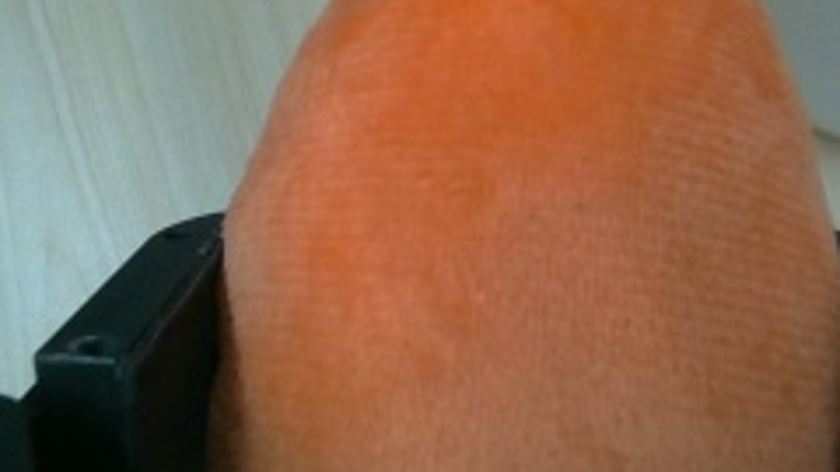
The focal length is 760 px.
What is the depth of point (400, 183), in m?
0.07
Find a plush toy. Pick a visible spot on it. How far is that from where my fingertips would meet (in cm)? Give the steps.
Where the fingertips would meet: pixel (486, 246), depth ≈ 11.2 cm
Plush toy: pixel (526, 431), depth ≈ 6.6 cm
Forward = object depth − fingertip depth = 6.6 − 11.2 = -4.6 cm
Right of the fingertips ≈ 0.0 cm
Down from the fingertips ≈ 1.3 cm
Total distance = √(forward² + right² + down²) = √((-4.6)² + 0.0² + 1.3²) = 4.8 cm
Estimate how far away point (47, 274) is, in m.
0.22
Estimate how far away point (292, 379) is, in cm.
7.3
